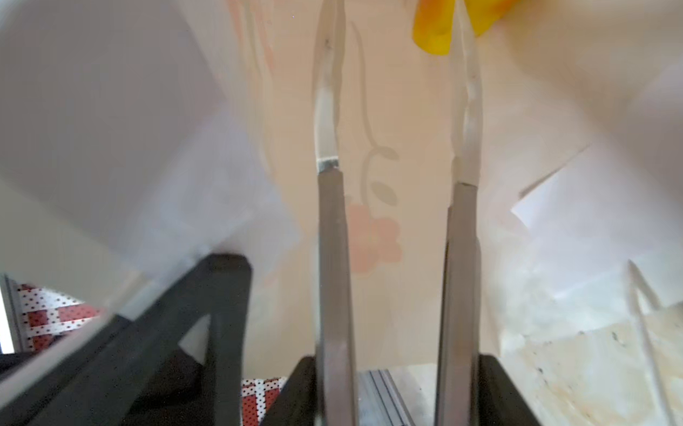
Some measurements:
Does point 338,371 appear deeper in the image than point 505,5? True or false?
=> false
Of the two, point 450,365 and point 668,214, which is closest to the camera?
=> point 450,365
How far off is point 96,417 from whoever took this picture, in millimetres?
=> 108 millimetres
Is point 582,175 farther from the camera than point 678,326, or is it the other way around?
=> point 582,175
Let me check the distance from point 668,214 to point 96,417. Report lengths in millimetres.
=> 177 millimetres
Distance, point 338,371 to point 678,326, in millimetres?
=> 115 millimetres
